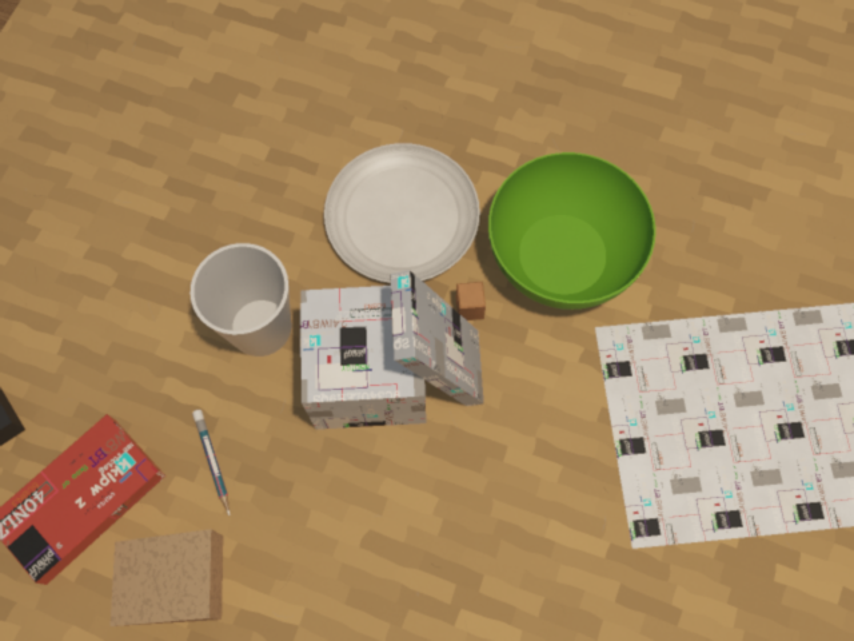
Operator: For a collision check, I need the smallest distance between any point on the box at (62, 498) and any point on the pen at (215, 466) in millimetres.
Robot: Roughly 40 millimetres.
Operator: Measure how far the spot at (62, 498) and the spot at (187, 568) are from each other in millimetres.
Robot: Roughly 134 millimetres.
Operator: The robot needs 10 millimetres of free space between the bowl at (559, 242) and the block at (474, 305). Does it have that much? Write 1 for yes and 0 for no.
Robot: 1
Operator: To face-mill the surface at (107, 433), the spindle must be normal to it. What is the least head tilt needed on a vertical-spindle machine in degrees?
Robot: Roughly 0°.
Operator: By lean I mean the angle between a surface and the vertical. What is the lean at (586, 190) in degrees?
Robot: Roughly 33°.
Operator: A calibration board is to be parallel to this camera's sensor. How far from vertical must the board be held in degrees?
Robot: Roughly 70°.
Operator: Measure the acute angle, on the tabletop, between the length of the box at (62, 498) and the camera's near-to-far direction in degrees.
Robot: Roughly 46°.
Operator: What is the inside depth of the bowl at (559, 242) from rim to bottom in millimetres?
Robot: Roughly 65 millimetres.
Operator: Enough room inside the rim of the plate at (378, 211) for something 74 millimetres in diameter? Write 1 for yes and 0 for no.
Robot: 1
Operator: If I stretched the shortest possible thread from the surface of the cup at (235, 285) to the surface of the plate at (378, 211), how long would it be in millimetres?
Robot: Roughly 71 millimetres.
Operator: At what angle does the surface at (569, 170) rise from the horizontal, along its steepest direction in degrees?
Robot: Roughly 73°.
